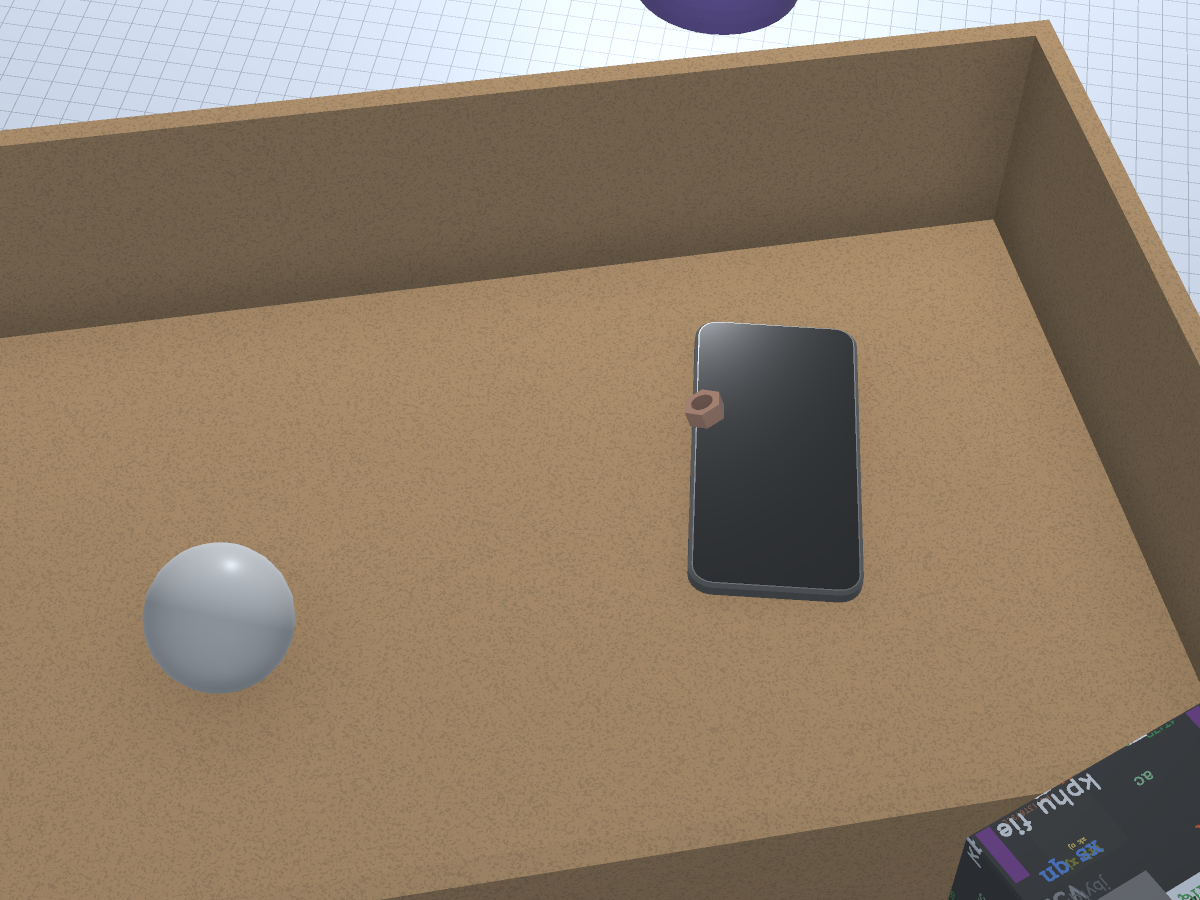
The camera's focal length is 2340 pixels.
estimated 3D distance, the spot at (1012, 438) to the ball at (218, 618): 14.9 inches
the nut at (704, 409) observed depth: 41.4 inches
line length the phone at (777, 465) to the nut at (704, 409): 1.6 inches
depth reading for the ball at (218, 618): 36.4 inches
sensor-to-spot at (288, 193) distance: 41.7 inches
the phone at (777, 465) camera depth: 41.2 inches
the spot at (1117, 891) range from camera: 26.9 inches
distance from camera to the spot at (535, 508): 40.8 inches
